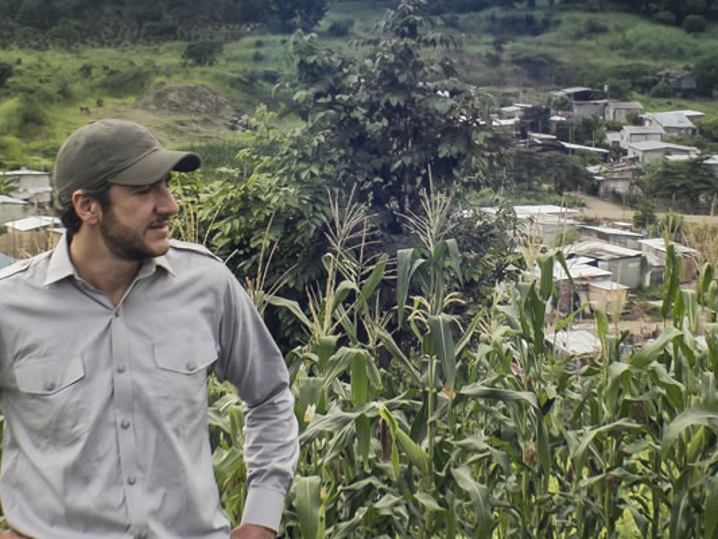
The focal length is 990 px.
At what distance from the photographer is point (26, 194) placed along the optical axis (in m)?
14.5

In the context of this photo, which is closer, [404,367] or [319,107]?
[404,367]

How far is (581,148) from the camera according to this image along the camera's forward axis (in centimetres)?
1792

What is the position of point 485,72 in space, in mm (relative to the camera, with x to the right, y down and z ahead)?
(2783, -4332, 21539)

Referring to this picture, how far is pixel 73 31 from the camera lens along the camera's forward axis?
21.7m

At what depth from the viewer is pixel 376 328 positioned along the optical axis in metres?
1.85

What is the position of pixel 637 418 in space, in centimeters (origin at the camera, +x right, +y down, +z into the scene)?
(58, 31, 200)

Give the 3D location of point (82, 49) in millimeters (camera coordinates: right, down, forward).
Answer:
(-5890, -4713, 21539)

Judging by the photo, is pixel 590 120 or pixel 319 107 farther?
pixel 590 120

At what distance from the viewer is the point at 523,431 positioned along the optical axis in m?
1.87

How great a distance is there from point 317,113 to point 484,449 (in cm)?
734

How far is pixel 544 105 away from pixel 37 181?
977cm

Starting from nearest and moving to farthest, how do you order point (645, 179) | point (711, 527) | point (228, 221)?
point (711, 527) < point (228, 221) < point (645, 179)

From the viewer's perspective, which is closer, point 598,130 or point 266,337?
point 266,337

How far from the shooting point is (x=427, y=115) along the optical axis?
899 cm

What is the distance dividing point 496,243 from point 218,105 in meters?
12.1

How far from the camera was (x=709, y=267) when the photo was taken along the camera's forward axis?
215 cm

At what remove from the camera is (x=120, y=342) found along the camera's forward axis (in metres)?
1.08

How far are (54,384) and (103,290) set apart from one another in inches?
4.8

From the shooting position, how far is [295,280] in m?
7.90

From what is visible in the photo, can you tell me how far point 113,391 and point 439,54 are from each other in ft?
28.6

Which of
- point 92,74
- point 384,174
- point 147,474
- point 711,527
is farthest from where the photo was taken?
point 92,74

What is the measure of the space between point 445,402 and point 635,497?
57 centimetres
